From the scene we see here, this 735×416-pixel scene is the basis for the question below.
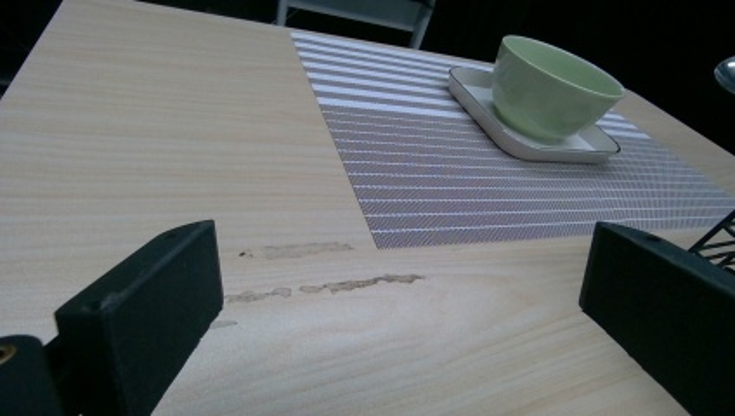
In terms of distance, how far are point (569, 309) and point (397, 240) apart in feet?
0.345

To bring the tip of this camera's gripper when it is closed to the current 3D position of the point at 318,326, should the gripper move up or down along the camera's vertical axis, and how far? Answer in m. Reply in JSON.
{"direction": "down", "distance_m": 0.045}

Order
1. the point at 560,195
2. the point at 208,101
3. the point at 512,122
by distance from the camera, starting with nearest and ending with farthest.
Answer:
the point at 208,101, the point at 560,195, the point at 512,122

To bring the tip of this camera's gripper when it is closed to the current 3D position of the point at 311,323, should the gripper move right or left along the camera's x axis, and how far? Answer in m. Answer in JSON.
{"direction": "left", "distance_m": 0.034}

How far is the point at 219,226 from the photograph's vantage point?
0.191 meters

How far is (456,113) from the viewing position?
367 mm

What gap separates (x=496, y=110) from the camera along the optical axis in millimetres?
386

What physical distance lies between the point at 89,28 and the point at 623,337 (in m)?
0.394

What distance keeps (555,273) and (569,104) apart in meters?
0.166

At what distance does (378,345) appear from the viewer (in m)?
0.166

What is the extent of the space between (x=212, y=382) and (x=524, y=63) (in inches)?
12.78

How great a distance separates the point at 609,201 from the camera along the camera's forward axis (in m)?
0.321

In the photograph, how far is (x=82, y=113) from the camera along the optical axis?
225 mm

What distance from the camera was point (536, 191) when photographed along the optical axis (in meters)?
0.301

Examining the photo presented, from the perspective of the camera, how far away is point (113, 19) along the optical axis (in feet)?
1.056

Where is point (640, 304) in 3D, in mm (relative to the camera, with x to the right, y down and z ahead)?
(52, 18, 71)

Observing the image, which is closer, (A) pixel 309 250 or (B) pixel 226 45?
(A) pixel 309 250

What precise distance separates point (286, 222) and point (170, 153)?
83 millimetres

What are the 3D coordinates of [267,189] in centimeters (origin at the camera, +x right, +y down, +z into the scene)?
(-5.8, -1.1, 22.0)

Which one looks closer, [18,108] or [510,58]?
[18,108]

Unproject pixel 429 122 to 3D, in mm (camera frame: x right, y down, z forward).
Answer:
(55, -78, 339)

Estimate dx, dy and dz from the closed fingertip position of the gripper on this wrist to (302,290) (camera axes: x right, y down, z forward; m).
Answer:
(-0.040, 0.031, 0.063)

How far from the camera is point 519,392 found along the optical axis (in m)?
0.167

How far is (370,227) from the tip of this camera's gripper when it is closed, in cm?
10.6

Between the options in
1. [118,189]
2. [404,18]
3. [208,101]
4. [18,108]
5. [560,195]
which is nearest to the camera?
[118,189]

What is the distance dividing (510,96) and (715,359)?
1.034 ft

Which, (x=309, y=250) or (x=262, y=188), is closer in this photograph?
(x=309, y=250)
